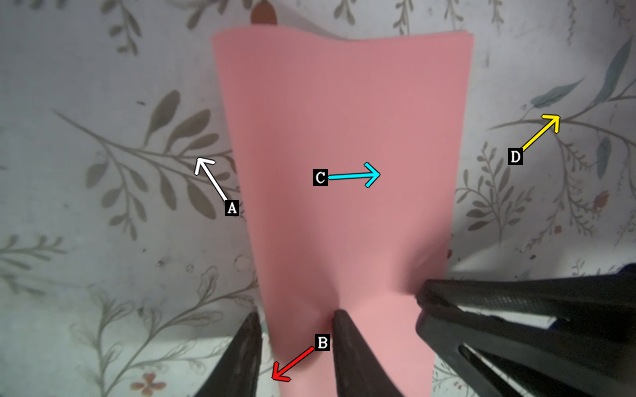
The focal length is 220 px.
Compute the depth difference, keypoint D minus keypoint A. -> The depth of keypoint D exceeds that of keypoint A by 29 millimeters.
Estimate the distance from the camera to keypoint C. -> Keypoint C is at a depth of 87 millimeters.
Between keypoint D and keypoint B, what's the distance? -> Measured in 3D, the distance from keypoint D to keypoint B is 175 millimeters.
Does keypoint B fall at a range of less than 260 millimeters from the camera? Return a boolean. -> True
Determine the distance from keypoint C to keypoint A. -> In the real scene, keypoint C and keypoint A are separated by 65 millimeters, point to point.
